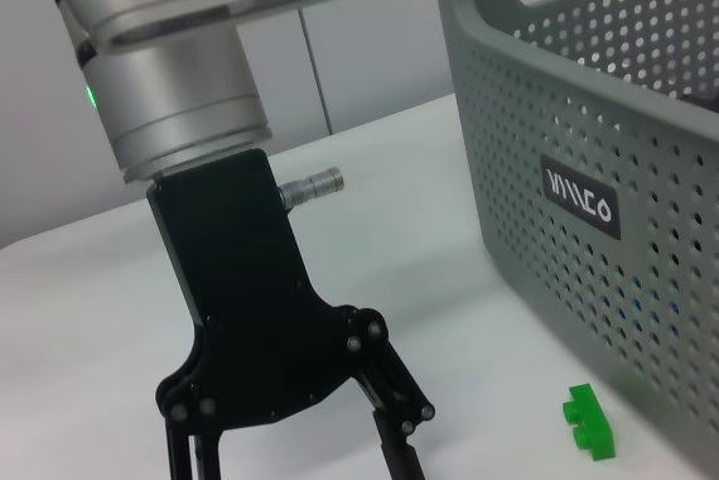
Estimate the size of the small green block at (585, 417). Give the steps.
Physical span ≈ 3.3 cm
Edges: (573, 387), (603, 459)
Span in pixels = √((603 − 573)² + (459 − 387)²) = 78 px
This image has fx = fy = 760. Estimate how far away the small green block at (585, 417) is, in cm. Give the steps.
Distance = focal length × physical span ÷ span in pixels = 760 × 3.3 ÷ 78 = 32.2 cm
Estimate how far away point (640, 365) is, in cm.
31.2
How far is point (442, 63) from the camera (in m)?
0.732
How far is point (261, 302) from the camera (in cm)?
27.1
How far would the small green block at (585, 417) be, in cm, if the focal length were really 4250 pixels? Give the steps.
Distance = focal length × physical span ÷ span in pixels = 4250 × 3.3 ÷ 78 = 179.8 cm
